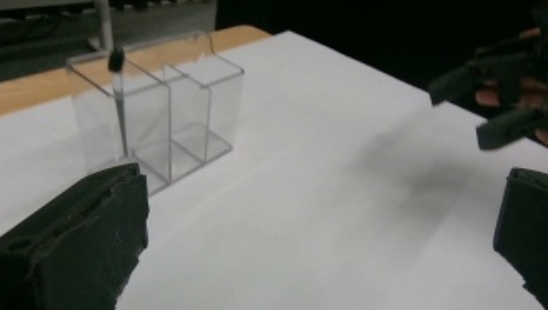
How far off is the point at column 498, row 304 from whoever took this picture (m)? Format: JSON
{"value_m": 0.277}
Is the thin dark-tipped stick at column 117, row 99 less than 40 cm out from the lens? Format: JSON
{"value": true}
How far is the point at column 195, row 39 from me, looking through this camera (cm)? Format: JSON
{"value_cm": 33.2}
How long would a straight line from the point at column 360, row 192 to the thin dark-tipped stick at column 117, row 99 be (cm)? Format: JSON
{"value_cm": 23.4}
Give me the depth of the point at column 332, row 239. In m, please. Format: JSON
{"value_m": 0.302}
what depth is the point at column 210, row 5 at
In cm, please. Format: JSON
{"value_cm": 263.4}
